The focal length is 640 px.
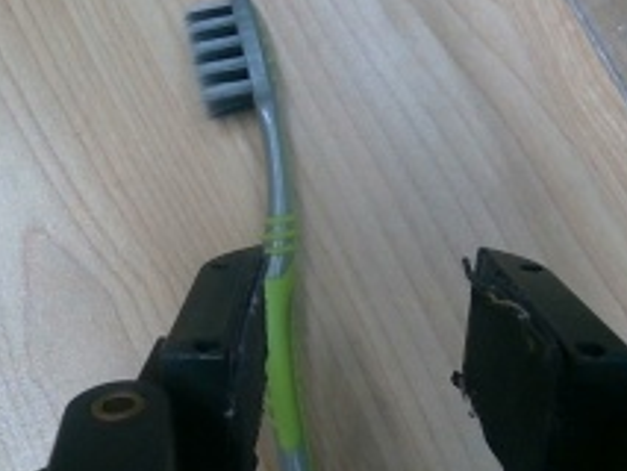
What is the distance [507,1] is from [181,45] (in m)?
0.086

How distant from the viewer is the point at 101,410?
69 millimetres

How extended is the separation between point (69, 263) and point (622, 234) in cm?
13.6

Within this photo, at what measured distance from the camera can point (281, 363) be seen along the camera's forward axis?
140 mm

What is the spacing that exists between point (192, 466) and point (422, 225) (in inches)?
3.83

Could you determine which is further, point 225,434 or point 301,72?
point 301,72

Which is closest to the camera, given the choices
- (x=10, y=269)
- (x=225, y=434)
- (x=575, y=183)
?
(x=225, y=434)

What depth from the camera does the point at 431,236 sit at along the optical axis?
6.20 inches

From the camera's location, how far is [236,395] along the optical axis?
3.01 inches

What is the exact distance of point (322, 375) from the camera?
14.7cm

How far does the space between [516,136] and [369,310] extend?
0.059 m

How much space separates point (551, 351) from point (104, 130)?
11.6 cm

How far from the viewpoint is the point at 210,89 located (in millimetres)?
148

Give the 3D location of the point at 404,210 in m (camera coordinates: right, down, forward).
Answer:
(0.022, -0.006, 0.158)

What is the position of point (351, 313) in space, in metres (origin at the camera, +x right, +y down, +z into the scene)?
(0.009, 0.019, 0.151)

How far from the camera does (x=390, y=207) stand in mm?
158

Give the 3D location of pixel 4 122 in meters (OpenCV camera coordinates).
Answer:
(-0.072, -0.026, 0.150)

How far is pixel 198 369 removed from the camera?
7.4cm

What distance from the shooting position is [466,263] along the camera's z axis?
0.156 metres

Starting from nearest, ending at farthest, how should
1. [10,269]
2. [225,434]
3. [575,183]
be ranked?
[225,434] → [10,269] → [575,183]

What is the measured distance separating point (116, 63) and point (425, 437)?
0.116 m

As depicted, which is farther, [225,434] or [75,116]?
[75,116]
